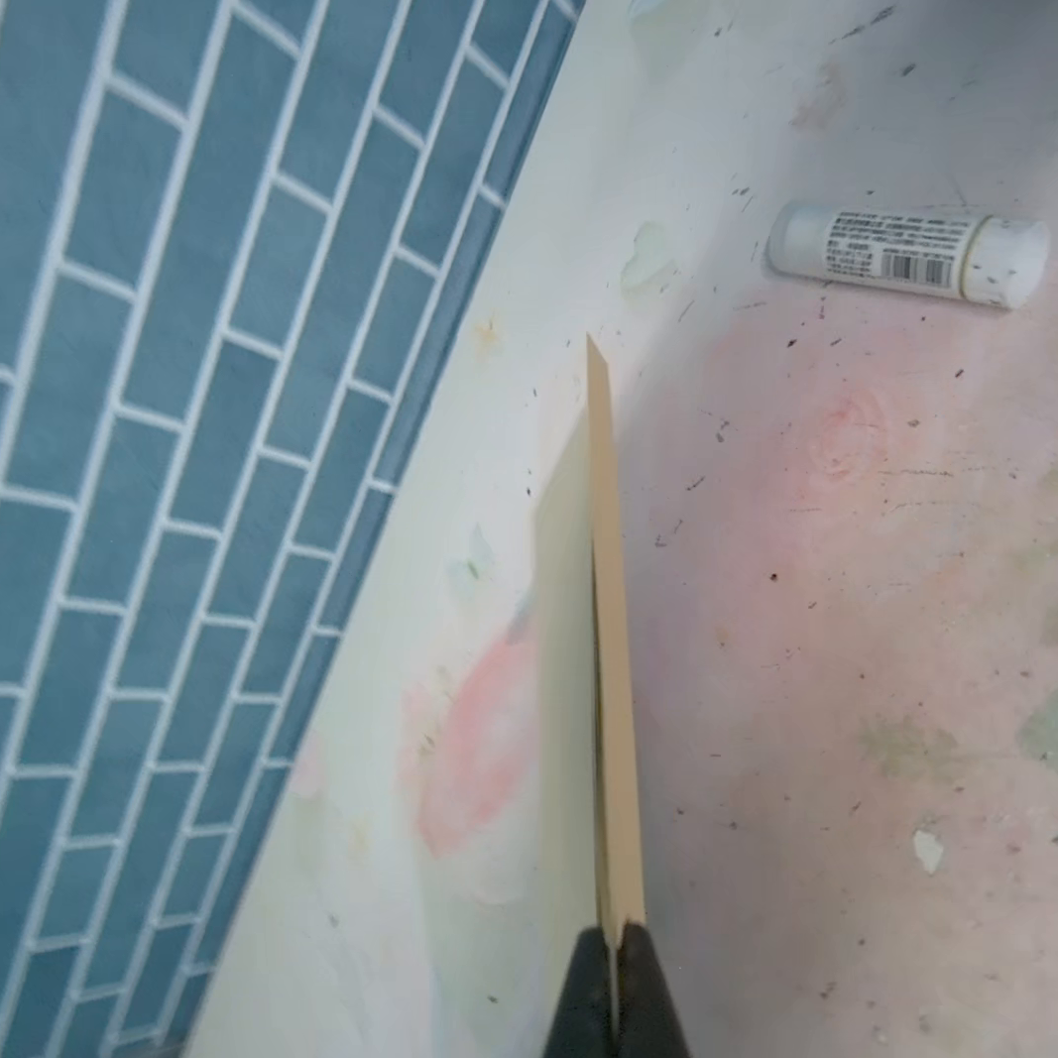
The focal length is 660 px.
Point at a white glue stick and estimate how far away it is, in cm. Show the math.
Location: (954, 255)
Edge pixels: (773, 228), (1044, 268)
Apparent size = sqrt((1044 - 773)**2 + (268 - 228)**2) = 274 px
Physical size ~ 9.9 cm
Depth = focal length * physical size / apparent size = 660 * 9.9 / 274 = 23.8 cm
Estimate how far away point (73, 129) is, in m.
0.338
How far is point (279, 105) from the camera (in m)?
0.386
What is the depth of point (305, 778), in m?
0.525
